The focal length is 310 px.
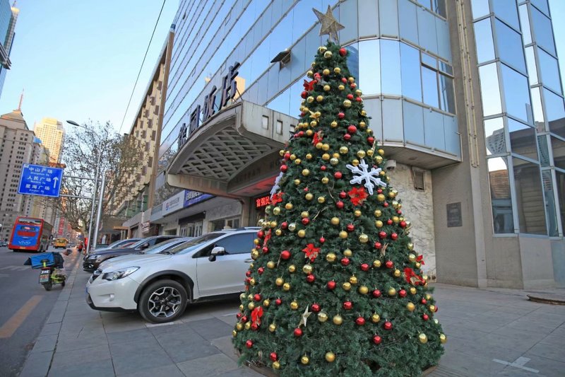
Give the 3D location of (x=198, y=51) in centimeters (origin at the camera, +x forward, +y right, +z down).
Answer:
(2919, -786, -1276)

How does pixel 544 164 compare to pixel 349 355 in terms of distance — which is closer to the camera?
pixel 349 355

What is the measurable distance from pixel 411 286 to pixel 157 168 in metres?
39.5

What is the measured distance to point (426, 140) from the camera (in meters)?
10.2

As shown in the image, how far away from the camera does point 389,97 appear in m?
9.80

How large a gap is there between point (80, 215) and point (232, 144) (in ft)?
87.3

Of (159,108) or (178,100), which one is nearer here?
(178,100)

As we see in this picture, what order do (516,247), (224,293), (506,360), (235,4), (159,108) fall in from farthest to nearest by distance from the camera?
(159,108)
(235,4)
(516,247)
(224,293)
(506,360)

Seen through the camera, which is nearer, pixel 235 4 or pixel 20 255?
pixel 235 4

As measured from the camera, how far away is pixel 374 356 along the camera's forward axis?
8.95 feet

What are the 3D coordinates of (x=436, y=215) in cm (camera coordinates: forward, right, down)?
(1125, 554, 96)

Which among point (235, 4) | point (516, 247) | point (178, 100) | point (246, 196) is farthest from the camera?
point (178, 100)

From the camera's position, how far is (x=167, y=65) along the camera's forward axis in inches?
1854

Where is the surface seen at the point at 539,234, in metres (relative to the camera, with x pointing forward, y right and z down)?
(10.26, 8.40, 1.50)

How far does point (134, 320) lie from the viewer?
5652 mm

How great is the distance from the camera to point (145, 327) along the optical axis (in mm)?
5156

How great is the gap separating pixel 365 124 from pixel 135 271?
4372 mm

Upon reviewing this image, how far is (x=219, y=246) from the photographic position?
245 inches

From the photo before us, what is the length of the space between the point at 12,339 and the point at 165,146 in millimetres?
33506

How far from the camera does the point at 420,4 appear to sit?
11.3 meters

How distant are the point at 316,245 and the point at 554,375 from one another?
2.67m

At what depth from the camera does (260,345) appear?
10.2ft

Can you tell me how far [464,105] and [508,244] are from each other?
16.0 feet
